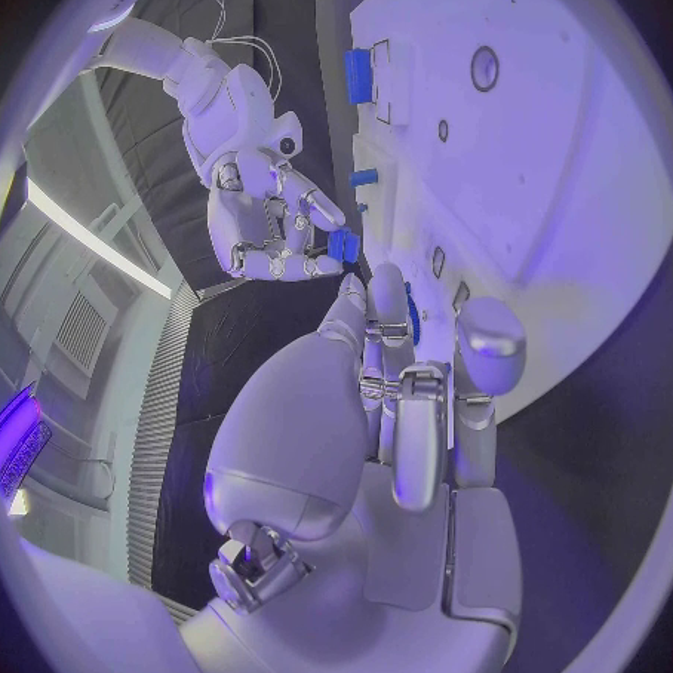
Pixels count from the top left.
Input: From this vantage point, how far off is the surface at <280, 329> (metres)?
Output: 1.006 m
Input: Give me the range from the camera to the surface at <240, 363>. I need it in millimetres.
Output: 980 mm
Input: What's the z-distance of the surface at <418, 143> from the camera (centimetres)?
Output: 13.4 cm
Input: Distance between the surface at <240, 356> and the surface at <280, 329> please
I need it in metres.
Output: 0.249 m
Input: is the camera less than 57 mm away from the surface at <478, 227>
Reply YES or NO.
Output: NO
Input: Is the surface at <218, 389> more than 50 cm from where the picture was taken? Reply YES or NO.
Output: YES
